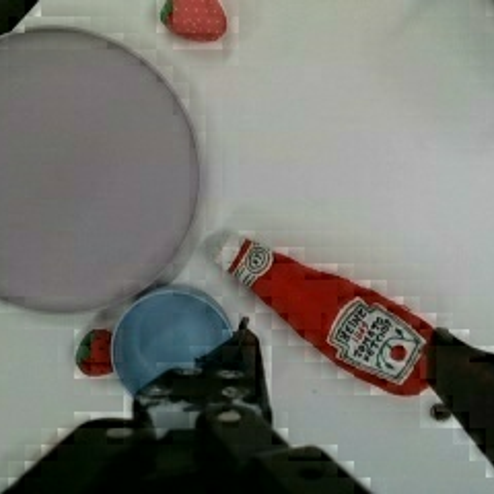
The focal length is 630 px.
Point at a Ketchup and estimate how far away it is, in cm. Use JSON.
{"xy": [369, 334], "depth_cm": 50.8}
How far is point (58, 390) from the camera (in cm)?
56.4
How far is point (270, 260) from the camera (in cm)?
54.0
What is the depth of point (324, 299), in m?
0.52
